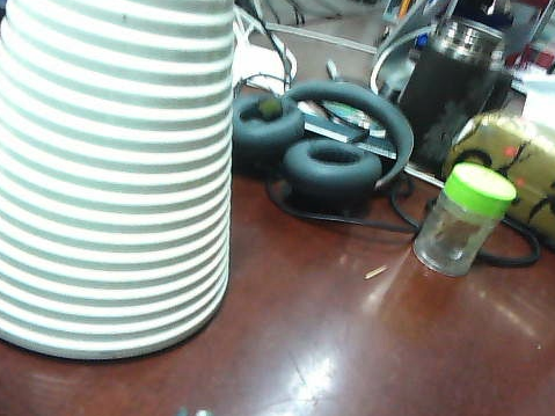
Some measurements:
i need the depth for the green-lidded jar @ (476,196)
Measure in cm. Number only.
39.8
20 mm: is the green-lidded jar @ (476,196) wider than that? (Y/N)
Y
